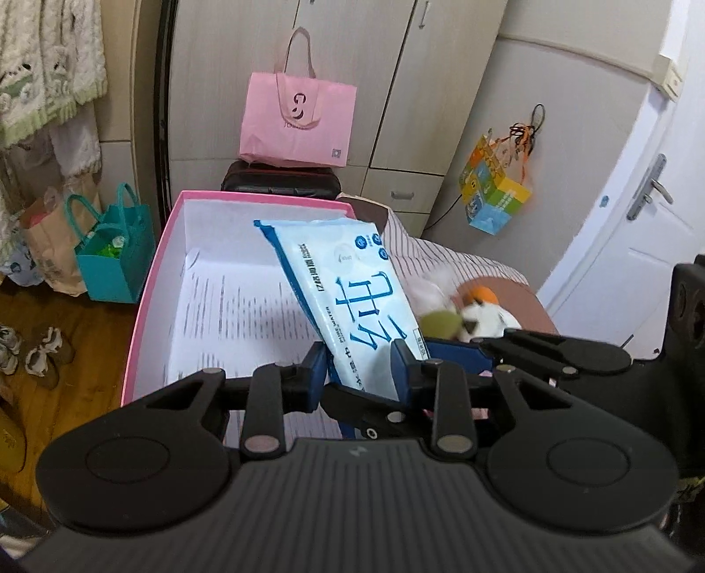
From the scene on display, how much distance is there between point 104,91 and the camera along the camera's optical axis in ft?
2.132

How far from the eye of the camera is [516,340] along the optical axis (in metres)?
0.186

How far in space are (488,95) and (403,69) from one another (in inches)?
13.88

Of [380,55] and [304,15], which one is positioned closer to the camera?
[304,15]

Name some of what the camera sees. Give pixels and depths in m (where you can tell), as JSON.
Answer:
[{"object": "pink tote bag", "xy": [298, 121], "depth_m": 0.842}, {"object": "printed sheet", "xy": [238, 318], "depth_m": 0.352}, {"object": "teal bag", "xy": [113, 251]}, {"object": "dark suitcase", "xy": [282, 181], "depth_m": 0.888}, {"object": "open pink box", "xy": [154, 265], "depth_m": 0.242}]

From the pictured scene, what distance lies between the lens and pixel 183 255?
1.172 feet

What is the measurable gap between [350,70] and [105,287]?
99.3cm

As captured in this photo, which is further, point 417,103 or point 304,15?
point 417,103

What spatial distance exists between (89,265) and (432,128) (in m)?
1.222

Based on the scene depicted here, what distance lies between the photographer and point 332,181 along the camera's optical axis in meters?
0.963

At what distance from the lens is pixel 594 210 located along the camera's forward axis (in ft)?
2.134

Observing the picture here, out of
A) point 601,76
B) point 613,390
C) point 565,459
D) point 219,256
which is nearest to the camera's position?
point 565,459

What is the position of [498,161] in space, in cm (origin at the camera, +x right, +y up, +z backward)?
(40.6, 32.1, -84.5)

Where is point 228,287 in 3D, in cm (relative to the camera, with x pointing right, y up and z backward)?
(-15.6, -1.6, -37.9)

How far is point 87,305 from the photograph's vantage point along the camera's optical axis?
0.952 meters

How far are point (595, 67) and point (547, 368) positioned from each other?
2.966ft

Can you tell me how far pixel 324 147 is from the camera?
34.89 inches

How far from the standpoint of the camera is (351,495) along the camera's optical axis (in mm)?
48
